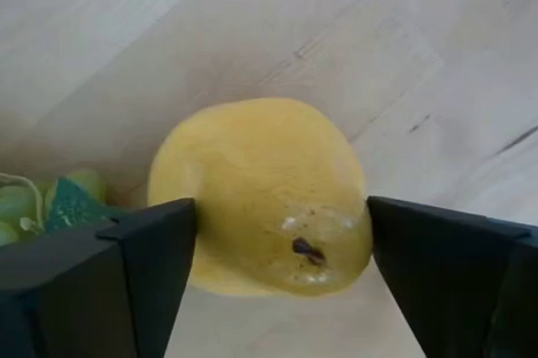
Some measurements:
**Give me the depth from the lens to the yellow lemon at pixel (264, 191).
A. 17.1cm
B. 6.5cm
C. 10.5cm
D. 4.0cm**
C.

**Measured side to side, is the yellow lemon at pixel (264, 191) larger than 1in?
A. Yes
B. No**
A.

